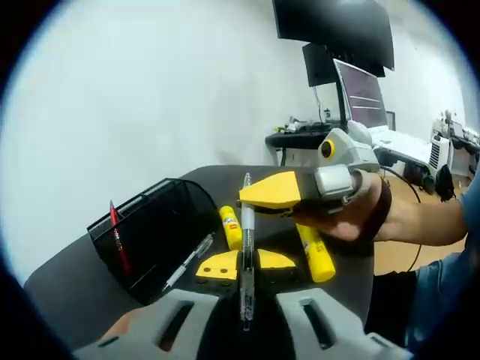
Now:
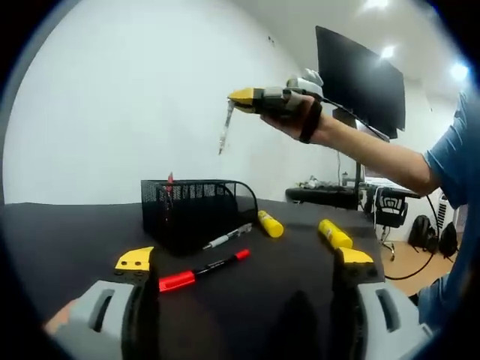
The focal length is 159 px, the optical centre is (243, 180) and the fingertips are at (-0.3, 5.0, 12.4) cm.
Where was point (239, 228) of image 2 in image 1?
[198, 247]
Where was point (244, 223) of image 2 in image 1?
[204, 238]
